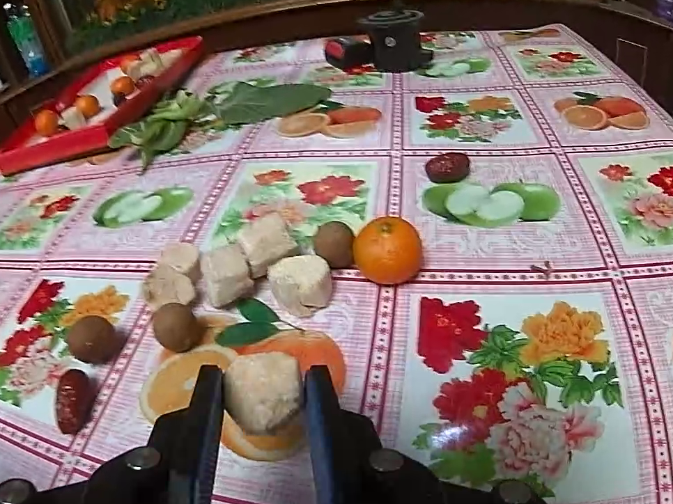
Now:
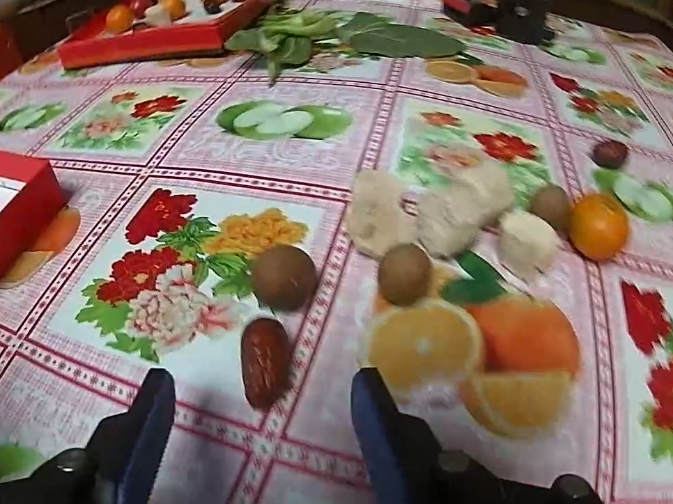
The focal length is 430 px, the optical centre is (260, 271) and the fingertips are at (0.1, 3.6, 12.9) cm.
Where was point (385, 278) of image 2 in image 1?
[157, 334]
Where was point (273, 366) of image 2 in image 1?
[72, 405]
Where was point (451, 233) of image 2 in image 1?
[217, 288]
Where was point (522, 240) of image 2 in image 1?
[281, 283]
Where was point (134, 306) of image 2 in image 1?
[13, 369]
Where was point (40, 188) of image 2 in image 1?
out of view
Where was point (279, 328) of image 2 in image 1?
[84, 378]
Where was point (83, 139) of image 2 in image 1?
[4, 241]
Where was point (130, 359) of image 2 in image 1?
[5, 405]
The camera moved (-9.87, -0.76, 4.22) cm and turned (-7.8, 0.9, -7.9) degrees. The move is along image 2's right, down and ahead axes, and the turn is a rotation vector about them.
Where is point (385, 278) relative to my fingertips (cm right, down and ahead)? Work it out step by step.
Match in image 1: (157, 334)
Lens distortion: small
Corrected for the turn = (157, 334) rotated by (7.8, -0.9, 7.9) degrees = (147, 260)
Parallax in x = 147 - 385 = -238 px
Pixels from centre = 147 - 260 = -113 px
Depth = (focal length * move right - pixels from centre * move ahead) / parallax = (430 * (-9.87) - (-113) * 4.22) / (-238) = (-4244.1 - (-476.86)) / (-238) = -3767.24 / (-238) = 15.8 cm
Right of the camera = (x - centre x) * depth / focal length = (385 - 260) * 15.8 / 430 = 4.6 cm
Down from the camera = (y - centre y) * depth / focal length = (278 - 271) * 15.8 / 430 = 0.3 cm
Offset = (right, down, depth) - fingertips = (4.6, 0.3, 15.8) - (0.1, 3.6, 12.9) = (4.5, -3.3, 2.9) cm
Between the fingers? no
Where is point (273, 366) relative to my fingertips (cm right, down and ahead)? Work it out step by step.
Match in image 1: (72, 405)
Lens distortion: too large to triangulate
Depth: about 13.8 cm
Right of the camera = (x - centre x) * depth / focal length = (273 - 260) * 13.8 / 430 = 0.4 cm
Down from the camera = (y - centre y) * depth / focal length = (366 - 271) * 13.8 / 430 = 3.0 cm
Offset = (right, down, depth) - fingertips = (0.4, 3.0, 13.8) - (0.1, 3.6, 12.9) = (0.3, -0.6, 0.9) cm
Between the fingers? maybe
